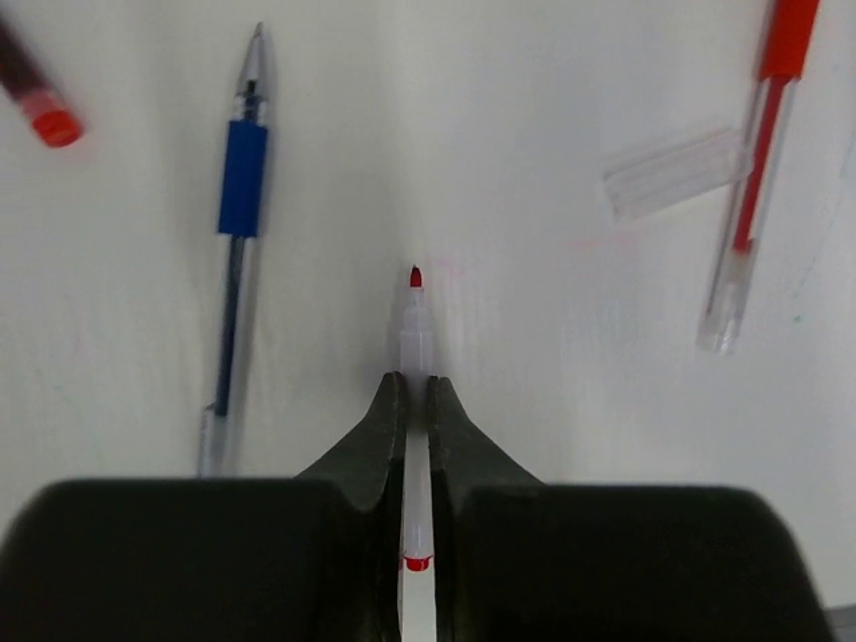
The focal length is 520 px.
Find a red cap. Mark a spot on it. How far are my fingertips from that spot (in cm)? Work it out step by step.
Where the fingertips would meet: at (423, 393), depth ≈ 14.9 cm
Red cap: at (792, 26), depth ≈ 14.7 cm
Forward = object depth - fingertip depth = 14.7 - 14.9 = -0.2 cm
Right of the fingertips ≈ 10.5 cm
Down from the fingertips ≈ -10.5 cm
Straight-line distance = √(forward² + right² + down²) = √((-0.2)² + 10.5² + (-10.5)²) = 14.9 cm
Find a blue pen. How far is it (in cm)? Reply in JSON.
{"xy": [248, 126], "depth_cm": 13.3}
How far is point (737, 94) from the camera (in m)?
0.15
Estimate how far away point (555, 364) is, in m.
0.16
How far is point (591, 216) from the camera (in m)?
0.15
